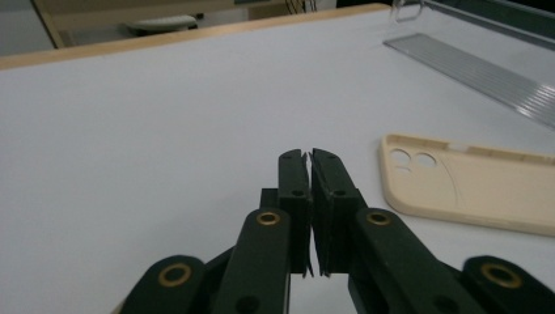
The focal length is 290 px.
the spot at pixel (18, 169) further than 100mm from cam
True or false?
true

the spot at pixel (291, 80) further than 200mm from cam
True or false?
true

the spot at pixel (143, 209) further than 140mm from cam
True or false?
true

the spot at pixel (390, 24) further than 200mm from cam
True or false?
true

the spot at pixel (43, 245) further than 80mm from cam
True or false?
true

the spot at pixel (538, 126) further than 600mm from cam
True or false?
false

